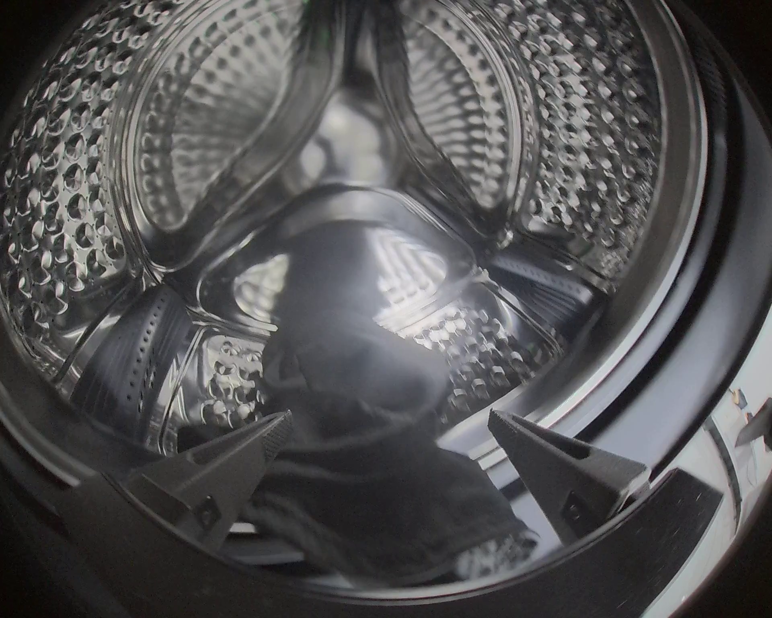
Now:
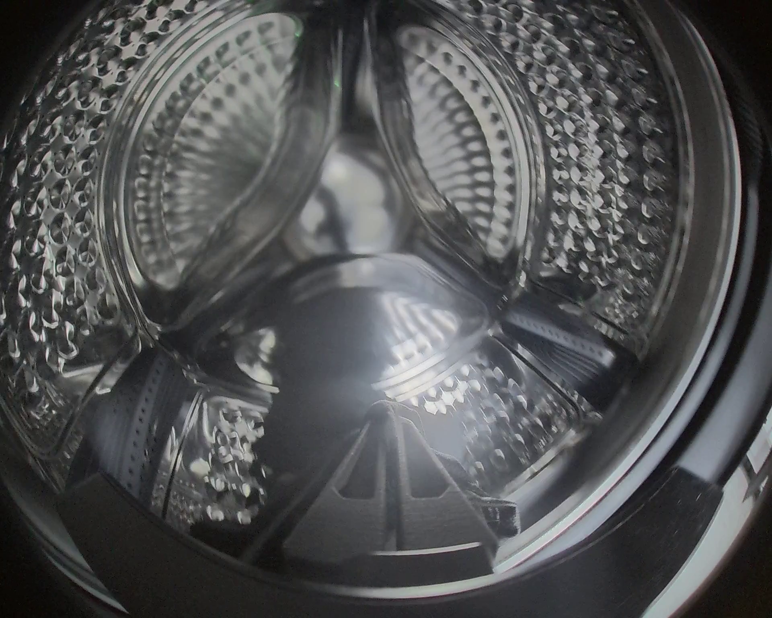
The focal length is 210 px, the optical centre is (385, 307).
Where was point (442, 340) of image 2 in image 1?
[432, 285]
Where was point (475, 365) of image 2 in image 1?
[462, 307]
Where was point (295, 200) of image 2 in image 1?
[298, 145]
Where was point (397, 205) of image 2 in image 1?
[392, 151]
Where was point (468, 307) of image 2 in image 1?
[457, 250]
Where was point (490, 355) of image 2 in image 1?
[476, 298]
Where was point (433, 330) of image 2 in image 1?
[424, 273]
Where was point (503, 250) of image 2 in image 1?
[493, 202]
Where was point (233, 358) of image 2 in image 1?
[233, 296]
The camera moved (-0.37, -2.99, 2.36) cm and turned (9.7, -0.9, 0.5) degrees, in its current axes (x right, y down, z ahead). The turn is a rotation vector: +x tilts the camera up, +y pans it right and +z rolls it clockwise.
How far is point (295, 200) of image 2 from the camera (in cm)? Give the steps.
Same point in image 1: (298, 145)
Lens distortion: too large to triangulate
Depth by eye ≈ 14.5 cm
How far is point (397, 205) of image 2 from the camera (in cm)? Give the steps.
Same point in image 1: (392, 151)
Lens distortion: too large to triangulate
Depth by eye ≈ 16.9 cm
